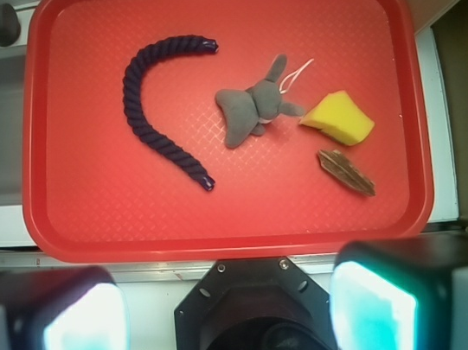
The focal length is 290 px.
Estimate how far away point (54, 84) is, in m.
0.29
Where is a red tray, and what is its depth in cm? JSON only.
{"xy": [105, 200], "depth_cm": 28.5}
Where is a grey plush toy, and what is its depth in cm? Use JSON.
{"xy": [249, 109], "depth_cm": 26.1}
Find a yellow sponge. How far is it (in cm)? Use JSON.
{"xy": [336, 116], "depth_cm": 26.8}
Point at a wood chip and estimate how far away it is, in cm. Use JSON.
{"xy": [334, 162], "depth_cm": 28.0}
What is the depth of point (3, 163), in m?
0.29
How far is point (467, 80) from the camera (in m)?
0.27
